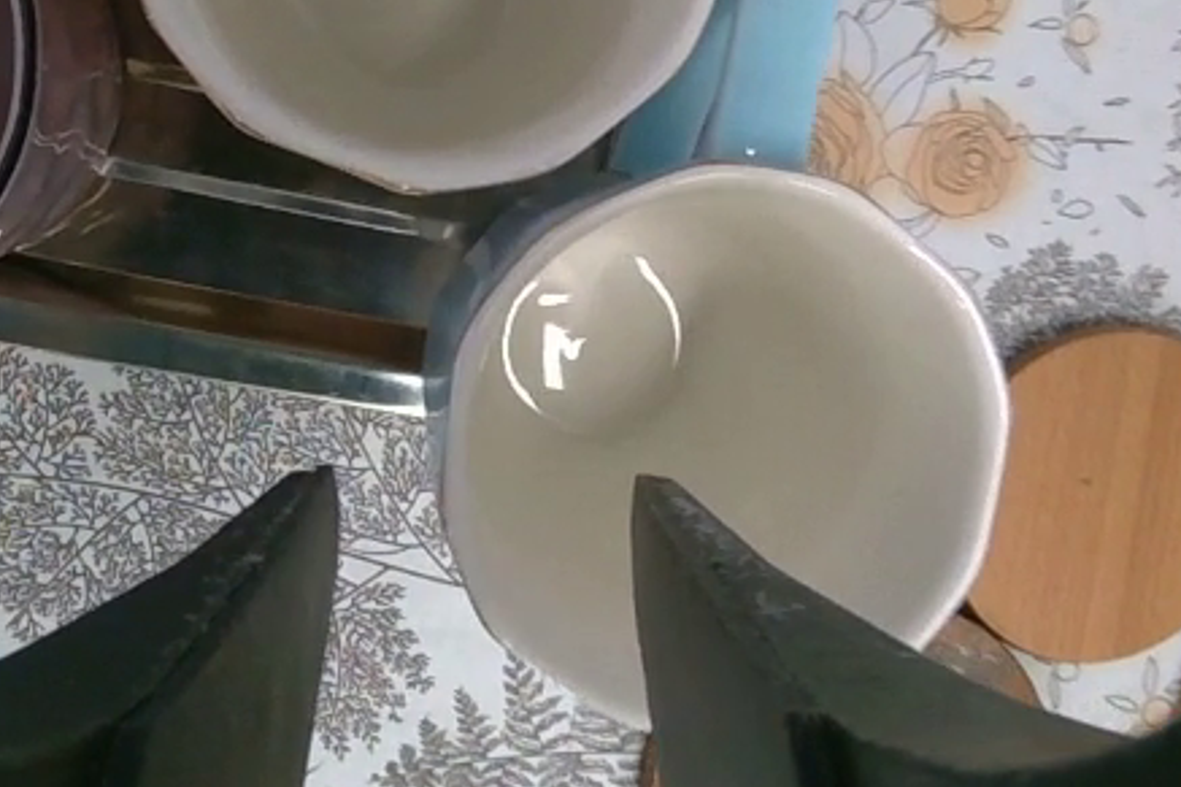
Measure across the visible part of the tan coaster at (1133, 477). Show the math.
Actual span ≈ 8.7 cm
Opposite edges: (1096, 659), (1156, 335)
Span in pixels = √((1156 - 1096)² + (659 - 335)²) = 330 px
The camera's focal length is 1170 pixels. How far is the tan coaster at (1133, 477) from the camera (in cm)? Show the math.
Distance from the camera = focal length · actual span / span in pixels = 1170 · 8.7 / 330 = 30.8 cm
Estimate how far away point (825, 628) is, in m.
0.093
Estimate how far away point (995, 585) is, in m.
0.299
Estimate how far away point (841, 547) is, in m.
0.182
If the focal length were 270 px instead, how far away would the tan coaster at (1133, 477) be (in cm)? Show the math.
Distance from the camera = focal length · actual span / span in pixels = 270 · 8.7 / 330 = 7.1 cm
